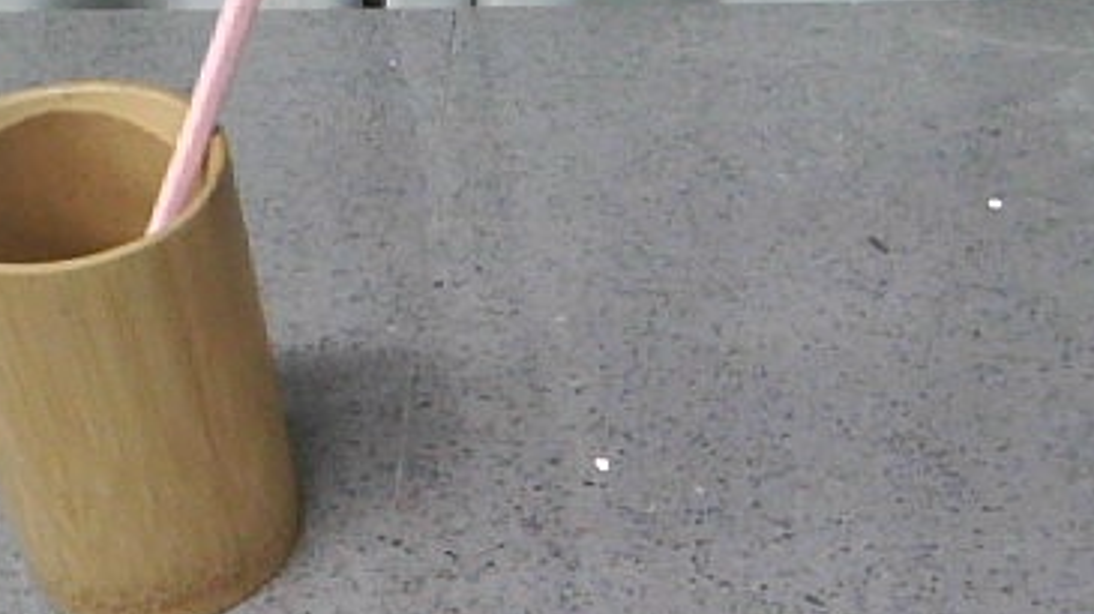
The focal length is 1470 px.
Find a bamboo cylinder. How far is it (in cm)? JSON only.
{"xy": [106, 351], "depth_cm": 34.2}
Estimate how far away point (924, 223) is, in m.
0.556
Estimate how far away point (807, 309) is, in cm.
51.8
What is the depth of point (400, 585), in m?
0.423
